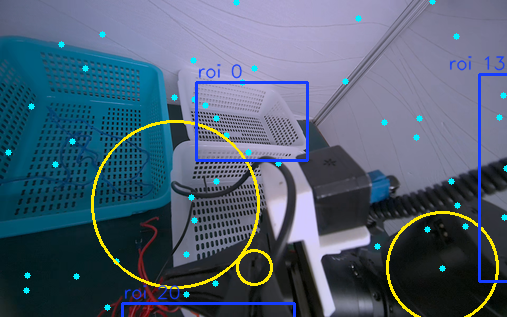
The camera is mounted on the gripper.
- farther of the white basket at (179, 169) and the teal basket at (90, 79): The teal basket
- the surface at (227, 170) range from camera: 0.425 meters
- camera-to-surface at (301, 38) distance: 0.534 meters
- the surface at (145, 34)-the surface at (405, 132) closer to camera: The surface at (145, 34)
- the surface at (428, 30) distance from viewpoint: 0.556 meters
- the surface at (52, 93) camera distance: 0.389 meters
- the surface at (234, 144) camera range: 0.390 meters
